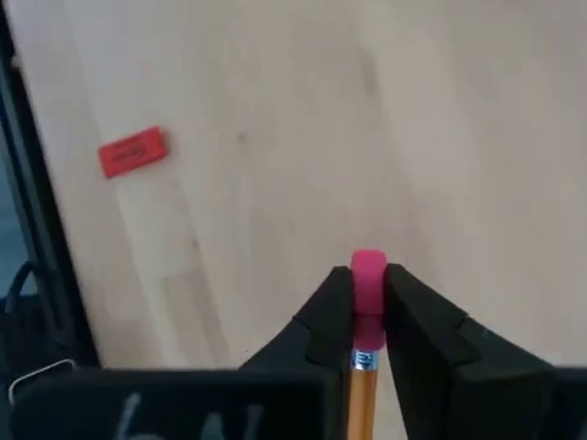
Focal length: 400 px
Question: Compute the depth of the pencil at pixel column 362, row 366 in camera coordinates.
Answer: Around 10.0 centimeters.

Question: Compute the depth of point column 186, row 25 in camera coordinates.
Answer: Around 26.6 centimeters.

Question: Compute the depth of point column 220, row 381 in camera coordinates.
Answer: Around 3.5 centimeters.

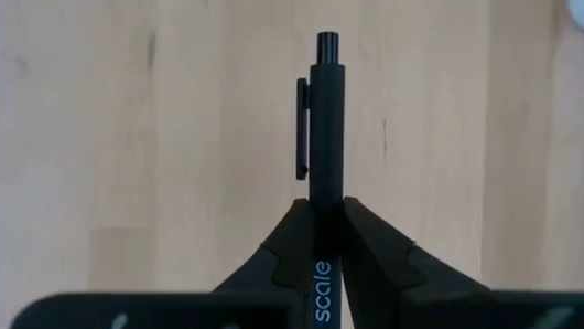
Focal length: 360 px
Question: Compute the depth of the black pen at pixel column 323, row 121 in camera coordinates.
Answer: Around 9.6 centimeters.

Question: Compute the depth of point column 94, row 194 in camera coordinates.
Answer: Around 24.2 centimeters.

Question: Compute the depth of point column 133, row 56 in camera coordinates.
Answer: Around 23.7 centimeters.

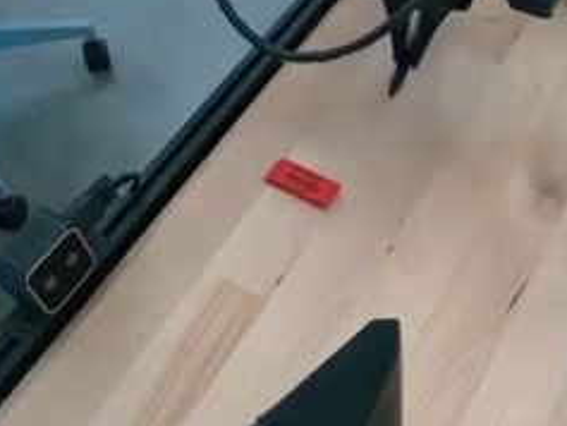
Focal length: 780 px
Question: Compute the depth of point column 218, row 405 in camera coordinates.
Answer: Around 46.9 centimeters.

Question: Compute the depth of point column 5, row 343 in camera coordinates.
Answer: Around 49.3 centimeters.

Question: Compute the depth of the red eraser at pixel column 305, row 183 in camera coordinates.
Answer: Around 54.3 centimeters.

